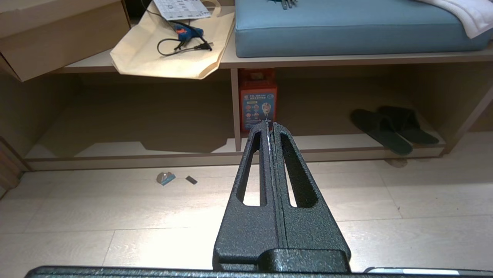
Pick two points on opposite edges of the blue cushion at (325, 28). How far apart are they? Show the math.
True span ≈ 61.8 cm
Opposite edges: (235, 28), (463, 28)
Span in pixels = 463 - 235 = 228 px
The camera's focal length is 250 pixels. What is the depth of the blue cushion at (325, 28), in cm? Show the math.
Distance = focal length × true span / span in pixels = 250 × 61.8 / 228 = 67.8 cm
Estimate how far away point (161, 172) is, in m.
0.961
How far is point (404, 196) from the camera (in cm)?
87.3
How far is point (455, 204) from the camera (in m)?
0.848
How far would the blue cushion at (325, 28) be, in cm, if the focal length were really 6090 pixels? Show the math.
Distance = focal length × true span / span in pixels = 6090 × 61.8 / 228 = 1650.7 cm
